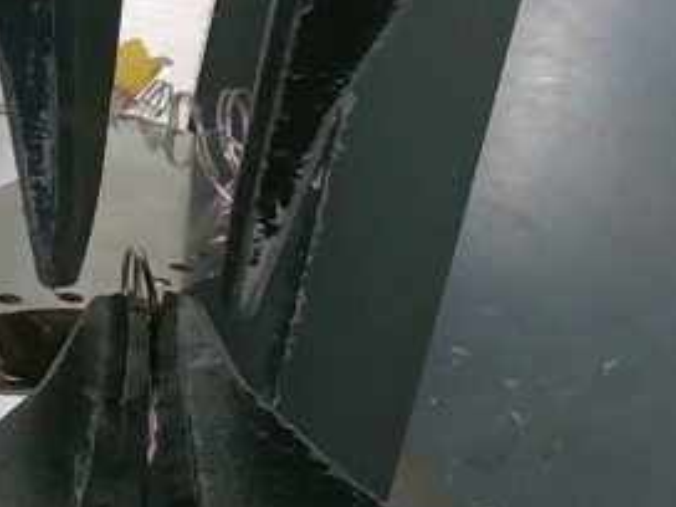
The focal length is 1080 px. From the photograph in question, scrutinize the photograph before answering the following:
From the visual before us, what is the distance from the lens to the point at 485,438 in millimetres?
522

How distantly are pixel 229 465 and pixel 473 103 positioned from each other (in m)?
0.400

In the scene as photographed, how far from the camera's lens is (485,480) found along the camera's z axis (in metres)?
0.528

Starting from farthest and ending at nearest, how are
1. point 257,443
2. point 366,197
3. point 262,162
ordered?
point 366,197 > point 262,162 > point 257,443

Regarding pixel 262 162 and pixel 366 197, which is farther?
pixel 366 197

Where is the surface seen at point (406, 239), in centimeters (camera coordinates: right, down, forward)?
(2.8, -0.7, 48.1)

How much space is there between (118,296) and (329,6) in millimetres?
50

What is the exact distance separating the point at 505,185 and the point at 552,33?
0.225ft

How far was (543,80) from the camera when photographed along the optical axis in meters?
0.485

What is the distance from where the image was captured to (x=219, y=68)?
41.9 cm

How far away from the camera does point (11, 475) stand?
0.270 ft

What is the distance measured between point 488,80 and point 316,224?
96 mm

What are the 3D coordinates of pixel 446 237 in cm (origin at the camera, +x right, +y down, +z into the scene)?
(4.5, -0.8, 48.8)

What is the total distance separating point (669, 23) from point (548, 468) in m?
0.213

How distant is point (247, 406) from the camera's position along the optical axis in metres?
0.102

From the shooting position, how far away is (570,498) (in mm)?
548

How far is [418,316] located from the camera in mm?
493

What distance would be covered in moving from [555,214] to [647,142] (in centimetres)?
5.4

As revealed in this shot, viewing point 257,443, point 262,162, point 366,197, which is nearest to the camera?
point 257,443

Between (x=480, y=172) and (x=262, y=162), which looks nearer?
(x=262, y=162)

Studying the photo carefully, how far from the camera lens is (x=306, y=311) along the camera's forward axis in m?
0.471

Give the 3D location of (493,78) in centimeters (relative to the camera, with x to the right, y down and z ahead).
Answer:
(6.4, -7.5, 47.3)
